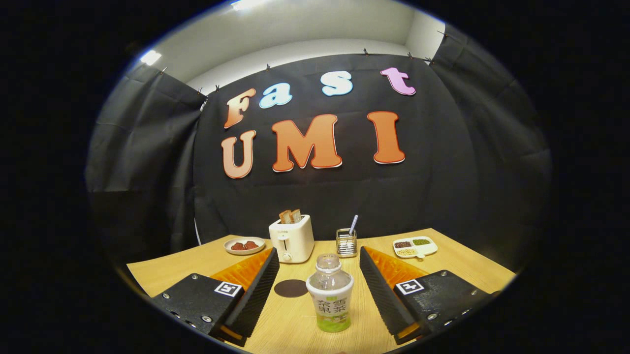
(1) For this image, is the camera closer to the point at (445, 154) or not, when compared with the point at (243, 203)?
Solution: yes
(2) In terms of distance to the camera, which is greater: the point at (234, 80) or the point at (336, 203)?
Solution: the point at (234, 80)
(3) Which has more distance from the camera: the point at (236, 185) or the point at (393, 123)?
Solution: the point at (236, 185)
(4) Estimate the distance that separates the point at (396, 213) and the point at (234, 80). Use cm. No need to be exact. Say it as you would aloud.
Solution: one hundred eighty-two centimetres
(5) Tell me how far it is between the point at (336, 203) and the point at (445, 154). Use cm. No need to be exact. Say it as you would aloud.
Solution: sixty-two centimetres
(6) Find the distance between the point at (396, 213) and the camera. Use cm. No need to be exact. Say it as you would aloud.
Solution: sixty-seven centimetres
